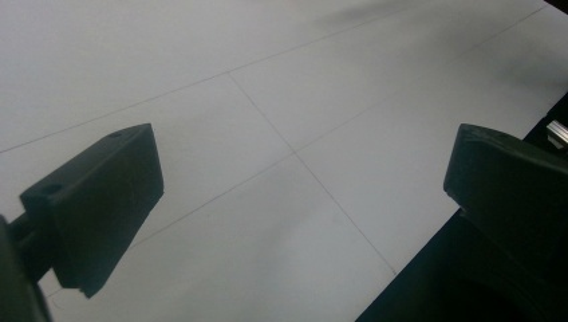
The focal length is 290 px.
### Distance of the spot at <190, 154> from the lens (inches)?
Somewhere near 7.9 inches.

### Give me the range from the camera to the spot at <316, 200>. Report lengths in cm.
20.3 centimetres or so.

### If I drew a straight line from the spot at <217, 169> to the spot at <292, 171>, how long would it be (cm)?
Best guess: 5.3 centimetres.

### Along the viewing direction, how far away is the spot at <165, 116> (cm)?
That's 21.1 centimetres.

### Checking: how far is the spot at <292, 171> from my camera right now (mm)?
Estimated at 211 millimetres.

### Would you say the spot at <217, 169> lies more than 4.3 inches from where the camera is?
yes

